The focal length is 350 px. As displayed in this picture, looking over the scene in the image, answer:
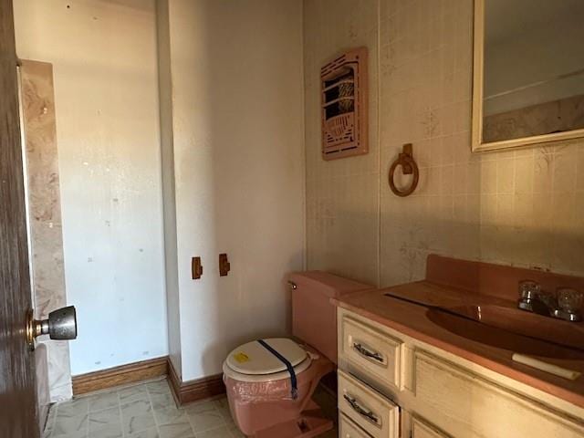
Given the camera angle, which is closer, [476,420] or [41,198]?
[476,420]

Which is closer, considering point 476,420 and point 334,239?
point 476,420

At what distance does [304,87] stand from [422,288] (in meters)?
1.49

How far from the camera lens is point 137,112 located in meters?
2.17

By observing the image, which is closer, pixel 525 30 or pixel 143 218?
pixel 525 30

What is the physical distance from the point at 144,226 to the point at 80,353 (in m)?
0.83

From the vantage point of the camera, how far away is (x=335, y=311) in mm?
1639

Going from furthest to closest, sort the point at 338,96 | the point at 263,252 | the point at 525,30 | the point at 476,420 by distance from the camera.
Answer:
1. the point at 263,252
2. the point at 338,96
3. the point at 525,30
4. the point at 476,420

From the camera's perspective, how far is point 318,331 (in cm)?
177

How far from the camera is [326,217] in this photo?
6.75ft

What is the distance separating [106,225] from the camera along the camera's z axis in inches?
83.5

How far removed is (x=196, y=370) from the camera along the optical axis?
6.60 feet

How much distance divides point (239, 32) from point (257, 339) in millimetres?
1783

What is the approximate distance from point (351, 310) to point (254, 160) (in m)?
1.28

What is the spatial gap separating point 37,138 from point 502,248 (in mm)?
2263

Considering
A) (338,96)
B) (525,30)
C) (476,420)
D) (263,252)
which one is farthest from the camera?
(263,252)

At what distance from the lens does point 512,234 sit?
1.15 metres

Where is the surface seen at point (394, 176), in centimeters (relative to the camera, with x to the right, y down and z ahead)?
(46, -19, 157)

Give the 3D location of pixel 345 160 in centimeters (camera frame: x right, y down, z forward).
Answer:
(28, -31, 187)

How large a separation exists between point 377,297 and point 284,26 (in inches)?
70.3

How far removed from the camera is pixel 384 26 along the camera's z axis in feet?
5.16

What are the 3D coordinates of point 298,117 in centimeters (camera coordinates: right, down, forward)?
(4, -64, 224)

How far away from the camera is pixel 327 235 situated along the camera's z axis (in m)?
2.06
